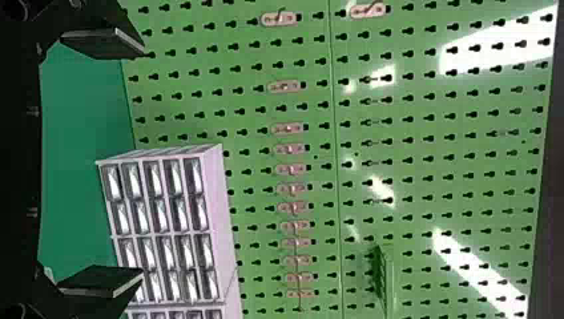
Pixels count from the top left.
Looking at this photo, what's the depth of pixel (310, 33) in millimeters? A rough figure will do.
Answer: 654
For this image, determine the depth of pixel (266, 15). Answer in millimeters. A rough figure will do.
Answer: 646
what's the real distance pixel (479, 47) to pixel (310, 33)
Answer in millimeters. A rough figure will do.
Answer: 397
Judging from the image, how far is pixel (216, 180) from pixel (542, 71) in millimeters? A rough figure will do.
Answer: 779
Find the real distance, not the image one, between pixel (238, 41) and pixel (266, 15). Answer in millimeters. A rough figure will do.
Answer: 86
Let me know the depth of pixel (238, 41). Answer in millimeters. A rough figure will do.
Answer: 663
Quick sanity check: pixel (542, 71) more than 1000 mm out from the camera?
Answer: no
